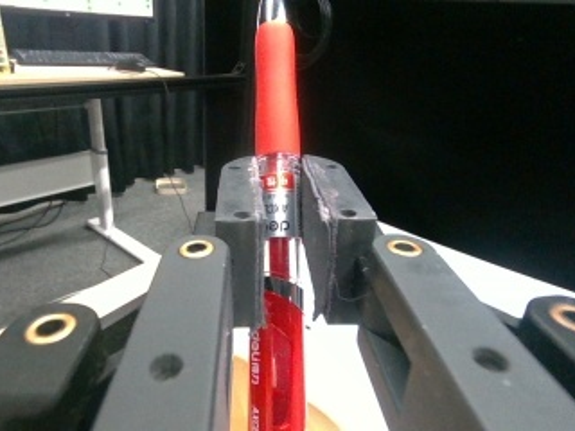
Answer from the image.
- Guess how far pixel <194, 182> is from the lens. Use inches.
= 95.5
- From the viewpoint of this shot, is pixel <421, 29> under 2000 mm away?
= Yes
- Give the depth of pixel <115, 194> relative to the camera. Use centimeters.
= 211.4
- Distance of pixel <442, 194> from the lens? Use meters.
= 0.952
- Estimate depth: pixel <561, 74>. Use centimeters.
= 74.6
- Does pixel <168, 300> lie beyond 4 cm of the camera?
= Yes
